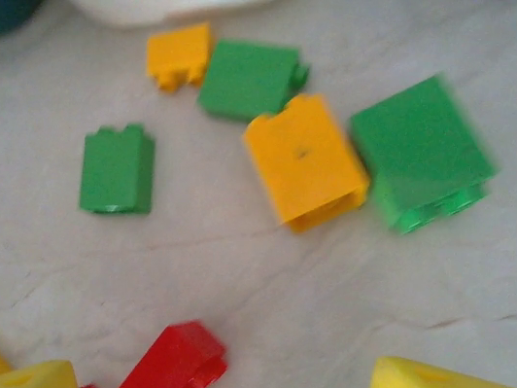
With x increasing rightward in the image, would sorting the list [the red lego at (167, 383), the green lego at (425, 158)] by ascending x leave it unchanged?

Yes.

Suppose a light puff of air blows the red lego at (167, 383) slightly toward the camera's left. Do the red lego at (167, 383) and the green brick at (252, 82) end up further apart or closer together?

Further apart.

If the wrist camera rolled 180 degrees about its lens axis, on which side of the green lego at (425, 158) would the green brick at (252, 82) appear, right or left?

Right.

